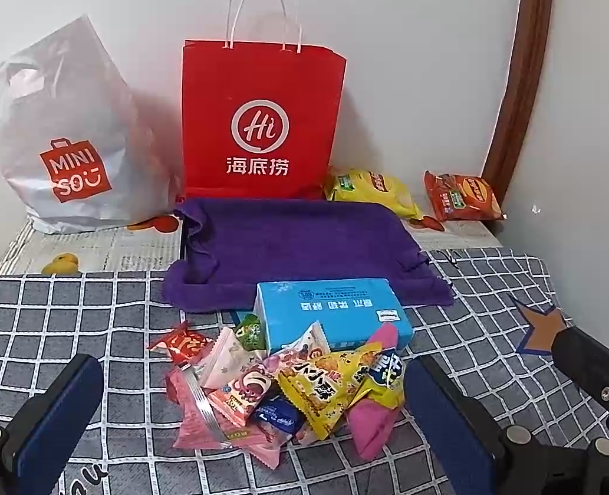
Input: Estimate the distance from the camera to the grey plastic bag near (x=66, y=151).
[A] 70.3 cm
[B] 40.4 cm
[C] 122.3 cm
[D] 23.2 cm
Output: [B]
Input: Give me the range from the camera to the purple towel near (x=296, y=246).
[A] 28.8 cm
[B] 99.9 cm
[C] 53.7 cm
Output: [C]
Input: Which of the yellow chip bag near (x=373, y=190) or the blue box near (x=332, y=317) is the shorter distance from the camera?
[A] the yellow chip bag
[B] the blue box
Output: [B]
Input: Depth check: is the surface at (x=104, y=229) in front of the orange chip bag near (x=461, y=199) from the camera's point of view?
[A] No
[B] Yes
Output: [B]
